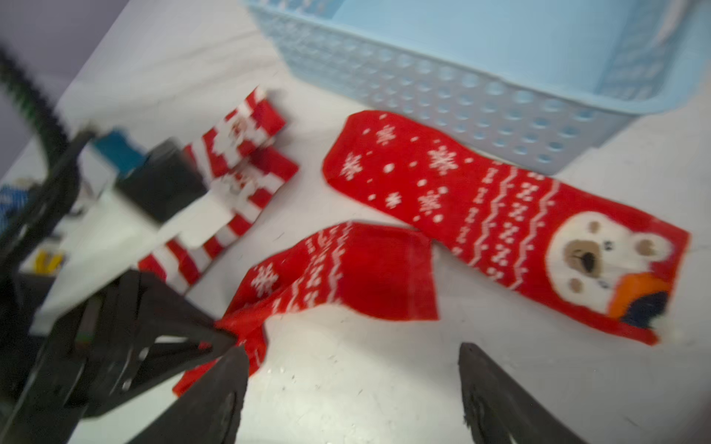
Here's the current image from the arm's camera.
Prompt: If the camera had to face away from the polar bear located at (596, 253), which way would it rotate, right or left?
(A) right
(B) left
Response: B

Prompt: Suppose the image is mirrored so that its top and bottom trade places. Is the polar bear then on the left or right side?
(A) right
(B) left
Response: A

